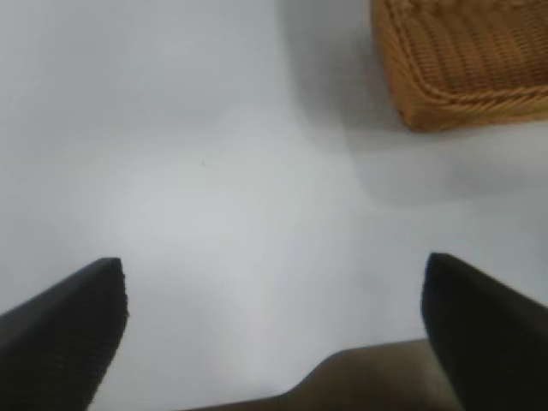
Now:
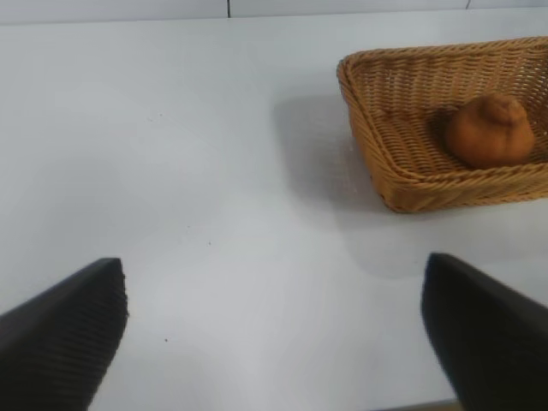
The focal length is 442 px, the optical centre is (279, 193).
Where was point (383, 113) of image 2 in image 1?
[410, 6]
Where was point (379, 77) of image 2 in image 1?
out of view
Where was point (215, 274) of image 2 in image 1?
[213, 200]
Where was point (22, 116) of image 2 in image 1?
out of view
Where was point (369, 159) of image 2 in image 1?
[391, 70]
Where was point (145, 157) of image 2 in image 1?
[129, 59]
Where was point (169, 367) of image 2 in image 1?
[167, 300]
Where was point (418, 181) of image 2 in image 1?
[448, 103]
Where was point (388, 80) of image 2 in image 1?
out of view
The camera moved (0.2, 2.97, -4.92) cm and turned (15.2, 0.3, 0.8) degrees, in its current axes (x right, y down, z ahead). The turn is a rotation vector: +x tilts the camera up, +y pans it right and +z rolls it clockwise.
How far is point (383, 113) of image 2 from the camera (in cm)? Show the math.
Same point in image 1: (410, 6)
Lens distortion: small
With the camera's turn undone = (410, 6) rotated by (-15.2, -0.3, -0.8) degrees = (397, 132)
Shift in y = 132 - 113 = 19 px
Pixels from centre = 132 - 193 = -61 px
Depth = (focal length · move down - pixels from centre · move ahead) / shift = (442 · 2.97 - (-61) · (-4.92)) / 19 = (1312.74 - 300.12) / 19 = 1012.62 / 19 = 53.3 cm
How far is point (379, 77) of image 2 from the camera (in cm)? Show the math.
Same point in image 1: out of view, so can't triangulate
Estimated depth ≈ 50.0 cm
